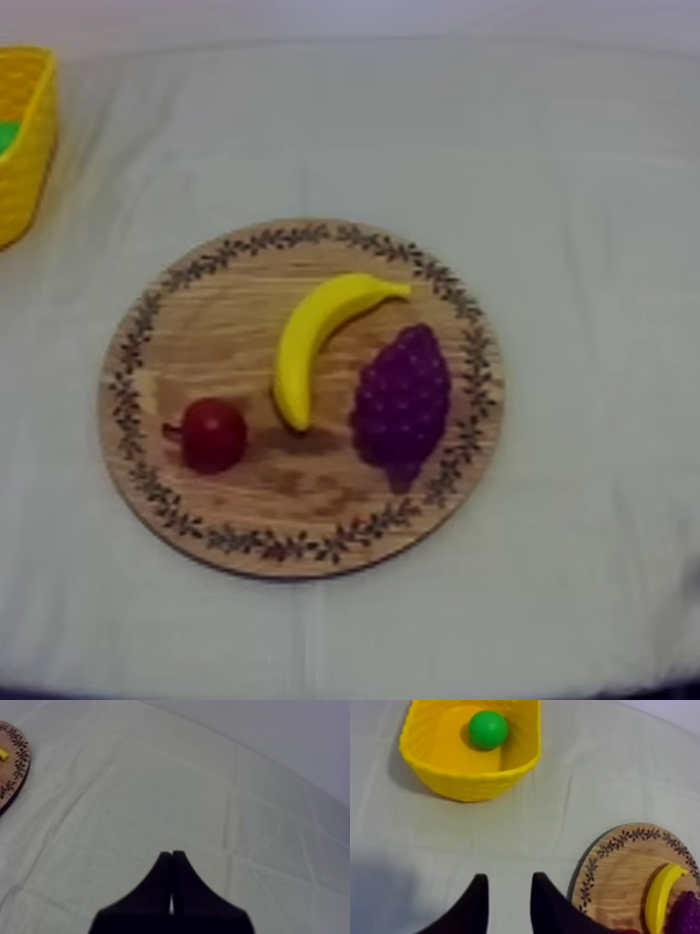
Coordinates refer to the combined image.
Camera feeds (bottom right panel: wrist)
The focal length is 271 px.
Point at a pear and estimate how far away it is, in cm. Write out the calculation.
Location: (487, 729)
Edges: (468, 730), (508, 730)
Apparent span = 508 - 468 = 40 px
Real span ≈ 6.7 cm
Depth = focal length × real span / apparent span = 271 × 6.7 / 40 = 45.4 cm
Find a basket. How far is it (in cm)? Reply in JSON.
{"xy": [461, 779], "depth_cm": 34.1}
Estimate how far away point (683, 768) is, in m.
0.565
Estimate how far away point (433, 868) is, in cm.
41.1
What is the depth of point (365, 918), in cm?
36.9
